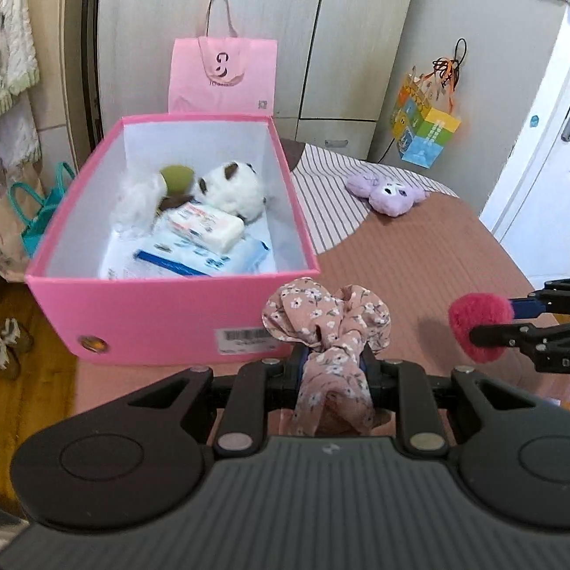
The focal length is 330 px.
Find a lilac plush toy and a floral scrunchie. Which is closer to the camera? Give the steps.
Lilac plush toy: pixel (392, 198), depth ≈ 44.5 cm
Floral scrunchie: pixel (336, 325), depth ≈ 13.8 cm
Compare the depths: 13.8 < 44.5
Closer: floral scrunchie
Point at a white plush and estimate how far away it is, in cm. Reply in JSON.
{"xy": [231, 187], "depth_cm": 34.2}
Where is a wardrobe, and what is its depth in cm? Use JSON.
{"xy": [338, 48], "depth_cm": 95.6}
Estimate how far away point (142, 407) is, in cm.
6.5
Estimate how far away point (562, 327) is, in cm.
19.1
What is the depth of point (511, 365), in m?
0.322
